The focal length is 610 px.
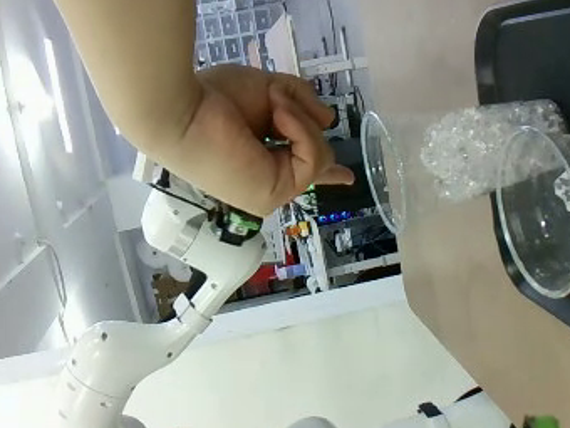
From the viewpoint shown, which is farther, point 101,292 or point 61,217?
point 101,292

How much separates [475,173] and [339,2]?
14.221ft

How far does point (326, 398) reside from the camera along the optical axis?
195.7 cm

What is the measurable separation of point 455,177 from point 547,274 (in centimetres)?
12.3

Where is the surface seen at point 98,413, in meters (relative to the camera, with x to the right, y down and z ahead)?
(-0.254, 0.264, 0.749)

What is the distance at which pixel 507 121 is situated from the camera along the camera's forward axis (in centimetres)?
41.3

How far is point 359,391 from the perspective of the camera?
1.963 m

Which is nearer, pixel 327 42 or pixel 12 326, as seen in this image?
pixel 12 326

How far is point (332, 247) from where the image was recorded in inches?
137.58

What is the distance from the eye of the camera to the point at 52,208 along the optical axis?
443.7 centimetres

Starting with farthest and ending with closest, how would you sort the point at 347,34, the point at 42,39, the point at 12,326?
the point at 42,39 > the point at 347,34 > the point at 12,326

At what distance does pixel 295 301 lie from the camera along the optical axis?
84.23 inches

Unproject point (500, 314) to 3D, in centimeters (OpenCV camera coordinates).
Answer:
(23.9, 11.0, 62.9)

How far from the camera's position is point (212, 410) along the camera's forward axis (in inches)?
76.17

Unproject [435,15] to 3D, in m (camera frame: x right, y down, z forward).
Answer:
(0.166, -0.225, 0.638)

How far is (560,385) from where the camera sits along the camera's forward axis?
0.513 metres

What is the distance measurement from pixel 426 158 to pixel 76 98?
566.1 cm

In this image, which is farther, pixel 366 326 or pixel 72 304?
pixel 72 304

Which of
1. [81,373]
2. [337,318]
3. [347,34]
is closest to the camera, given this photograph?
[81,373]

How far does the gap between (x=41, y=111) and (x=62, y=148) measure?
1.576ft

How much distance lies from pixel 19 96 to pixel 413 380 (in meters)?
3.511

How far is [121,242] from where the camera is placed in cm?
592.3

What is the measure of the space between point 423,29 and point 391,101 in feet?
0.643
